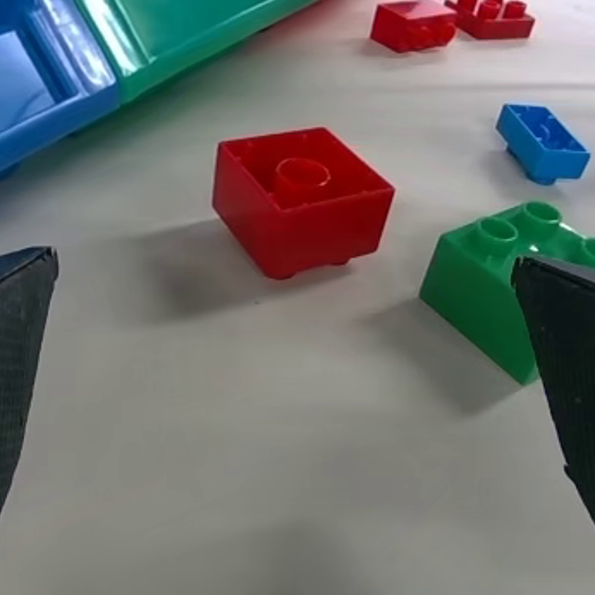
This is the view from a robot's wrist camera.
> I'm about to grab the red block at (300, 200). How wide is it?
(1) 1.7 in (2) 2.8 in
(1)
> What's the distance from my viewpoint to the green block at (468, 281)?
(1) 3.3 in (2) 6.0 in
(2)
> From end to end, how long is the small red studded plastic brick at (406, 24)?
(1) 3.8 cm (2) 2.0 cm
(1)
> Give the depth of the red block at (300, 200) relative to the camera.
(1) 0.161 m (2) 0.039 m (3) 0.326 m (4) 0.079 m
(1)
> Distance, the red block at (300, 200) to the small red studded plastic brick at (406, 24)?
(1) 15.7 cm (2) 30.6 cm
(1)
